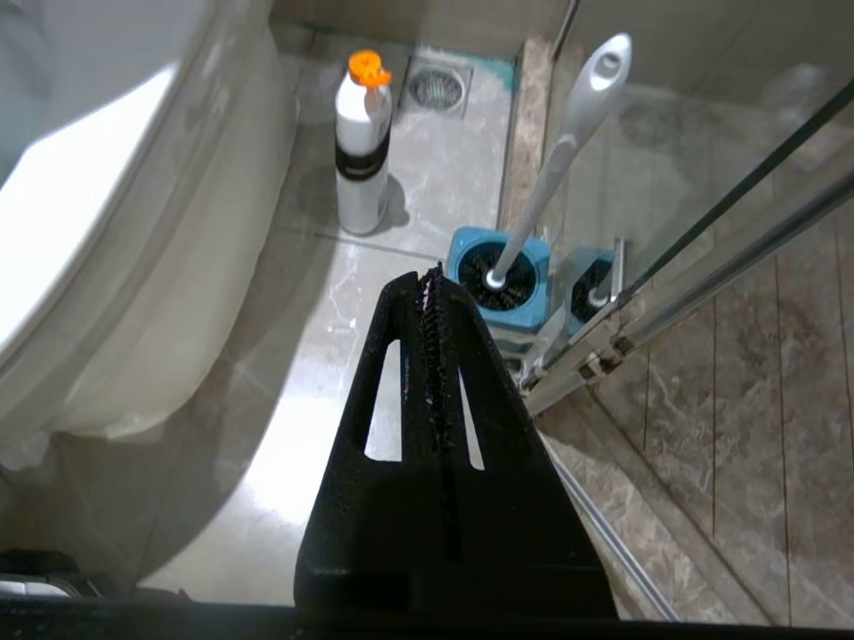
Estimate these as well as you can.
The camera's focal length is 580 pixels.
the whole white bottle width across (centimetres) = 5.4
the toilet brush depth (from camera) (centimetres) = 53.3
